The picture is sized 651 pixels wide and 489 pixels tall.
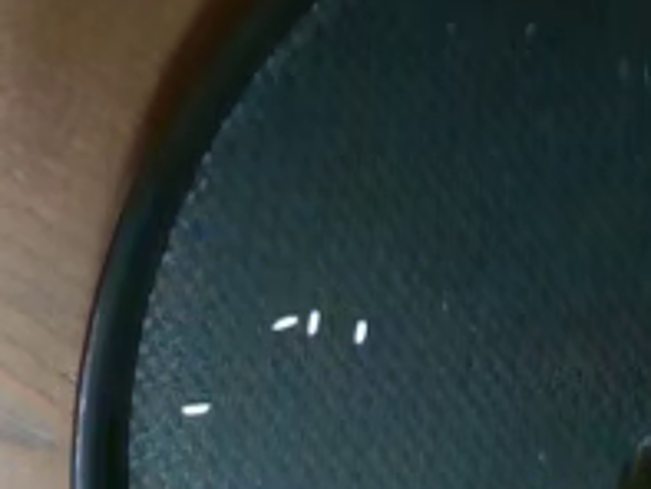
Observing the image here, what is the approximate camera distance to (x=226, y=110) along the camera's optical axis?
273mm

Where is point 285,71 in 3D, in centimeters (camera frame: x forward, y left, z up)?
(27.8, 1.1, 4.5)

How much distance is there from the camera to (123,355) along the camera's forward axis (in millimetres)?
272

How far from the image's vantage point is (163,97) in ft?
0.897

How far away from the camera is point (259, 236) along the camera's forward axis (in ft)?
0.920

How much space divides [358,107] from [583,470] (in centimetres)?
11.7

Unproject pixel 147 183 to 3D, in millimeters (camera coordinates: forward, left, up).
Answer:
(265, 45, 15)

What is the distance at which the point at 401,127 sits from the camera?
0.289 meters

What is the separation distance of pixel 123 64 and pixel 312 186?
5.8cm

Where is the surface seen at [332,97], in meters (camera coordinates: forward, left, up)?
(0.282, -0.001, 0.038)

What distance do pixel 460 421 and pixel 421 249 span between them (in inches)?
1.86

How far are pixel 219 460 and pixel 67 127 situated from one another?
9.4 centimetres

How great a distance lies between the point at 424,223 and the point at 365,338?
0.112ft

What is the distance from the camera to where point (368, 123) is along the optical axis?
11.27 inches

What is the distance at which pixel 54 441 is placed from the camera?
274mm

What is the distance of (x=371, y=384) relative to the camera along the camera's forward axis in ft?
0.967

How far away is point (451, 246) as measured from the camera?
0.976ft
